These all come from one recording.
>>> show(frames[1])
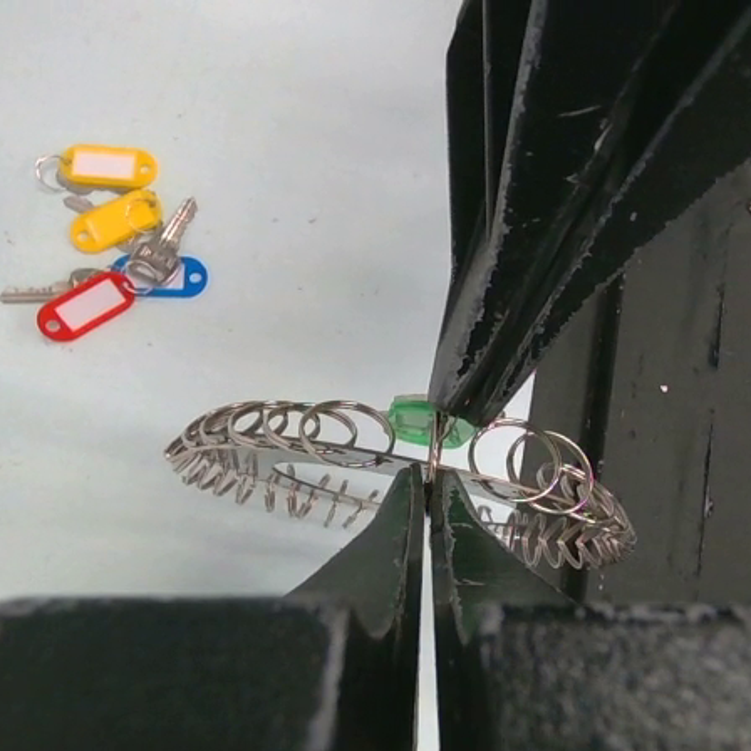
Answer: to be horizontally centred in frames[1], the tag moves right.
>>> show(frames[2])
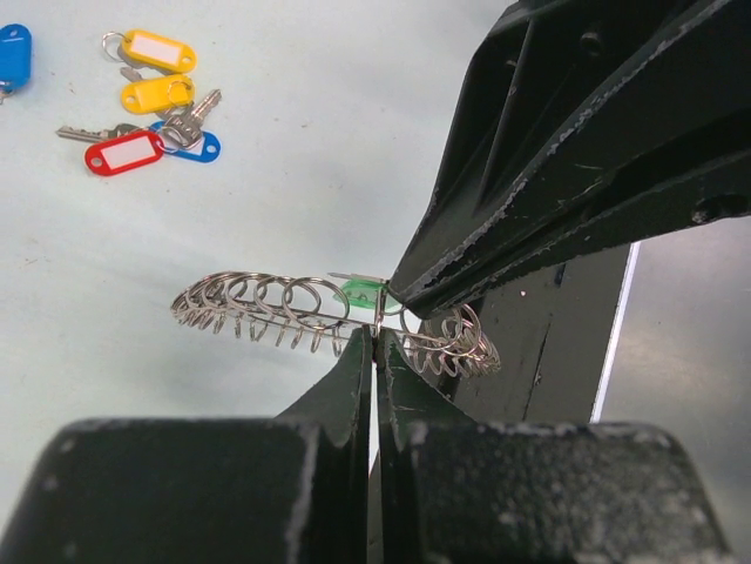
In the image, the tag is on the left.
